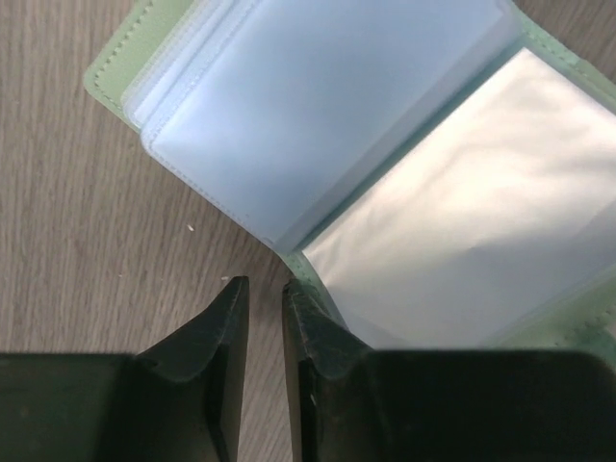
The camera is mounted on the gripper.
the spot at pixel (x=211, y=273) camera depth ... 15.4 centimeters
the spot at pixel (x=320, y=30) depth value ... 11.4 centimeters
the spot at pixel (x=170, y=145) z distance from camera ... 12.5 centimeters
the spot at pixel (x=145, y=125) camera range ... 12.6 centimeters
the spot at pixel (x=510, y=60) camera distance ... 12.8 centimeters
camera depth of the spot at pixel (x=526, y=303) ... 15.9 centimeters
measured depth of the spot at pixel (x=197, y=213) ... 14.4 centimeters
